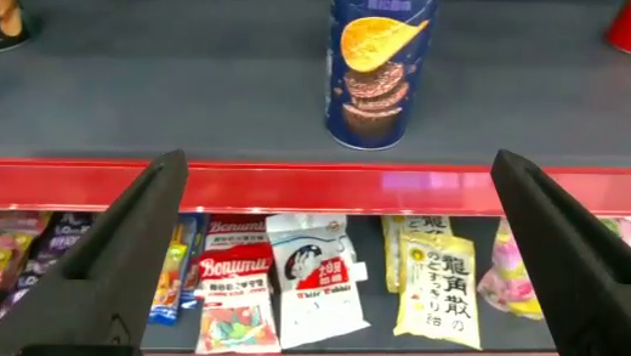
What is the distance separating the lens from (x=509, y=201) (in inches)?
4.79

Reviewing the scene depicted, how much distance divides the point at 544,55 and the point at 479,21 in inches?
3.50

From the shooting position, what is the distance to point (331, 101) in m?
0.292

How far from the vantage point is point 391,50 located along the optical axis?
0.795ft

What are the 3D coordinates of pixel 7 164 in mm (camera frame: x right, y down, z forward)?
(-222, -10, 283)

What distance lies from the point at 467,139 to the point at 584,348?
0.247 m

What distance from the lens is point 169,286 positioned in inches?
24.76

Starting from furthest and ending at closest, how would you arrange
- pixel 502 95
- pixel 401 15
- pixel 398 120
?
pixel 502 95
pixel 398 120
pixel 401 15

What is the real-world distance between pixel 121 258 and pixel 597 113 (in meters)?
0.397

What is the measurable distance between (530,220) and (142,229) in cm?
10.0

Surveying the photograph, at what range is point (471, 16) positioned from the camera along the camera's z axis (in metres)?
0.484

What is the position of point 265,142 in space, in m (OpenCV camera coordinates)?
(-0.039, -0.027, 0.305)

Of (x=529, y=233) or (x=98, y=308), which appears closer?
(x=98, y=308)

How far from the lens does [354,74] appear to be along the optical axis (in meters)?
0.260

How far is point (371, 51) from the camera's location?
245 millimetres

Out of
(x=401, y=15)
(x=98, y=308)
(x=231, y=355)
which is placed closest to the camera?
(x=98, y=308)

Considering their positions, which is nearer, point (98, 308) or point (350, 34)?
point (98, 308)

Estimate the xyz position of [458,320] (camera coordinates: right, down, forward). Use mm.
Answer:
(222, 222, 628)

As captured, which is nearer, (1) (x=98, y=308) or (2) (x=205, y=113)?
(1) (x=98, y=308)

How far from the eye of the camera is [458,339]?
0.613 meters

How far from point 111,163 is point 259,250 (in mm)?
404

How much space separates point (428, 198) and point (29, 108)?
1.111 ft

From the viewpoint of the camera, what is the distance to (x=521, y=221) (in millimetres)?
114
